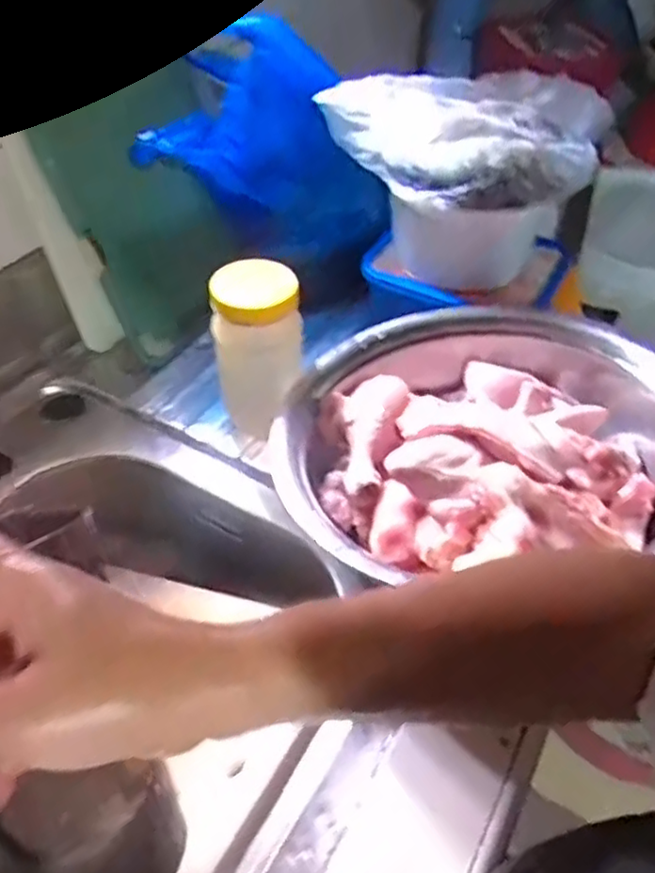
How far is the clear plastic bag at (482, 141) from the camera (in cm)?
65.9
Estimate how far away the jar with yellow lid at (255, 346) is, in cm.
61.2
